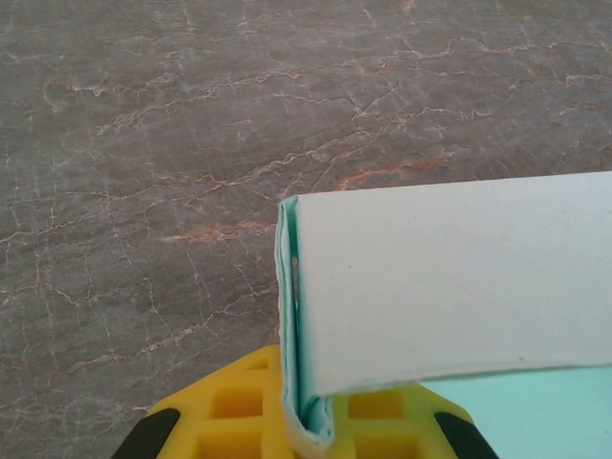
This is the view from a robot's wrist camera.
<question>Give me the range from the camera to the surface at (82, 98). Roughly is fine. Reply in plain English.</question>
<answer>The range from the camera to the surface at (82, 98) is 230 mm.</answer>
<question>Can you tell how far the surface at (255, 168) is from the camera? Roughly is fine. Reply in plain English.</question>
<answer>The depth of the surface at (255, 168) is 218 mm.</answer>
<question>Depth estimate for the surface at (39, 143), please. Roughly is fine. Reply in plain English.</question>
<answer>In this image, the depth of the surface at (39, 143) is roughly 211 mm.</answer>
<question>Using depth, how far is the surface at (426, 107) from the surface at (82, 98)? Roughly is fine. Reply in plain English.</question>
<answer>In the real scene, the surface at (426, 107) and the surface at (82, 98) are separated by 221 mm, point to point.</answer>
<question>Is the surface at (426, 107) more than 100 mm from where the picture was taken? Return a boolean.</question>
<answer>true</answer>
